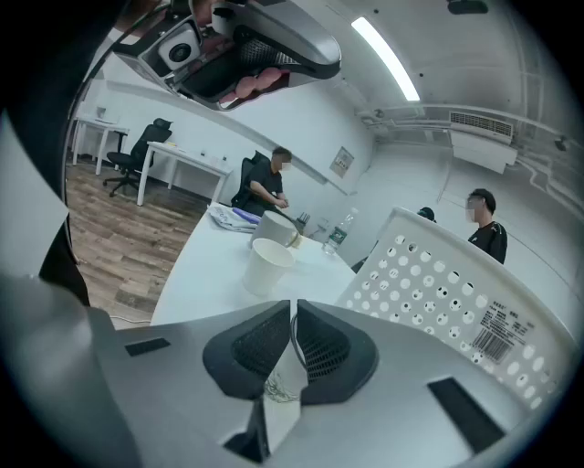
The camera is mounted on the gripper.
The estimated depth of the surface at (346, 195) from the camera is 3.26 meters.
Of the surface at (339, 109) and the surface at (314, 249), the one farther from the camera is the surface at (339, 109).
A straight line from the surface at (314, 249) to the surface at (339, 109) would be 3.13 meters long.
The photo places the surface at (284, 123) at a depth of 2.06 meters.
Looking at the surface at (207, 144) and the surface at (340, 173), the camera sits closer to the surface at (207, 144).
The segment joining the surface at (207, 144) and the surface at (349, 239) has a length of 3.27 meters.
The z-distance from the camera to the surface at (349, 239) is 2.90 meters.
